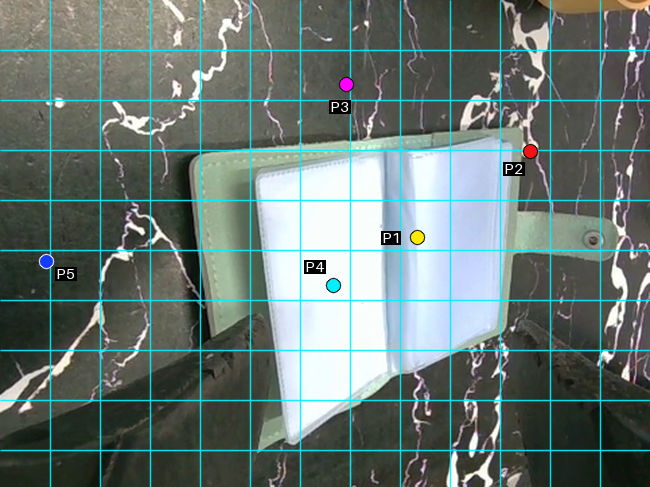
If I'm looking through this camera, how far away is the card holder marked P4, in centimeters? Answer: 21.0
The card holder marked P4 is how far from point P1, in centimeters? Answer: 4.3
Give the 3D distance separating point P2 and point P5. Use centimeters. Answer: 21.5
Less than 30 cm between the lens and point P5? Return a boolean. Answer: true
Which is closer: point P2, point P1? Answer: point P1
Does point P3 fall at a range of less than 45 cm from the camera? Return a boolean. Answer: true
